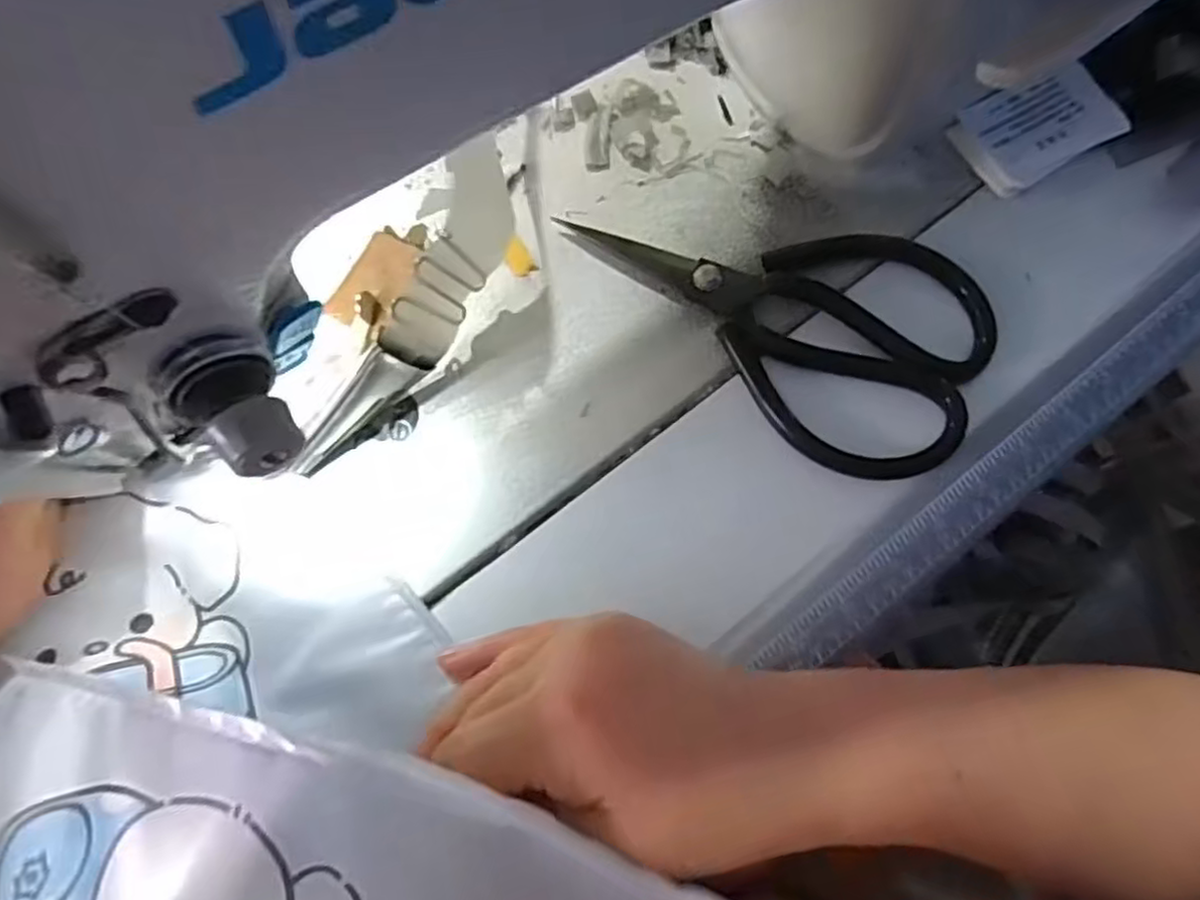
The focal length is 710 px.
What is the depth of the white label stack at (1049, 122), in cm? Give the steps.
Edge pixels: (969, 166), (1104, 91)
Real size ≈ 7.0 cm
Apparent size = √((1104 − 969)² + (166 − 91)²) = 154 px
Distance from the camera = focal length × real size ÷ apparent size = 710 × 7.0 ÷ 154 = 32.3 cm
